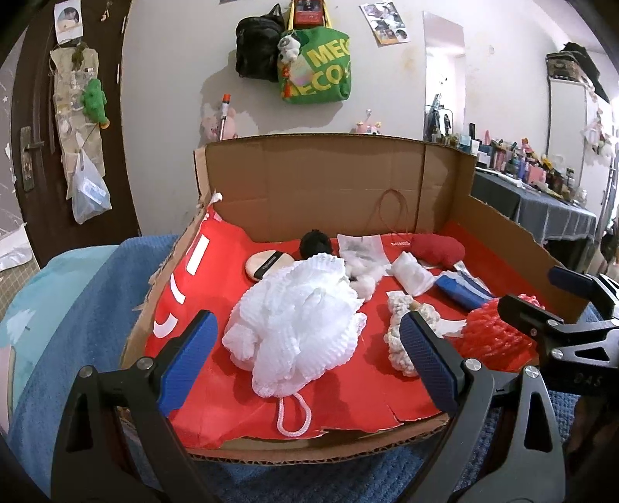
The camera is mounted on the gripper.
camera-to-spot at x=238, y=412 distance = 116 mm
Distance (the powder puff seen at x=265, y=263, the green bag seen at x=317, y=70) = 939 mm
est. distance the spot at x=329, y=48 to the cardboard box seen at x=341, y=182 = 888 mm
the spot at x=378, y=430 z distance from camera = 93 mm
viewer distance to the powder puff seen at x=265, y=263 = 245 mm
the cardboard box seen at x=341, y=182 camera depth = 282 mm
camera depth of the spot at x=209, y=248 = 227 mm
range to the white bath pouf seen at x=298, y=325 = 116 mm
